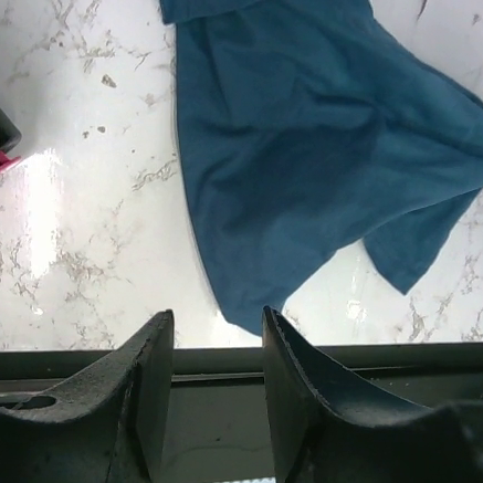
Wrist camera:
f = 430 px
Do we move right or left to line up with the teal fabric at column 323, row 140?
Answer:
To grasp the teal fabric at column 323, row 140, the jaws have to slide right.
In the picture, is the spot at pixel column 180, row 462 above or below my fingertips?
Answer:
In the picture, the spot at pixel column 180, row 462 is below the fingertips.
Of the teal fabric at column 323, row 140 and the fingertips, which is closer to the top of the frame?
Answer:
The teal fabric at column 323, row 140 is closer to the top edge than the fingertips.
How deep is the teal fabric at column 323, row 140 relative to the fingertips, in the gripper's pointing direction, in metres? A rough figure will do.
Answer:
Along the gripper's pointing direction, the teal fabric at column 323, row 140 lies ahead of the fingertips by 0.20 metres.
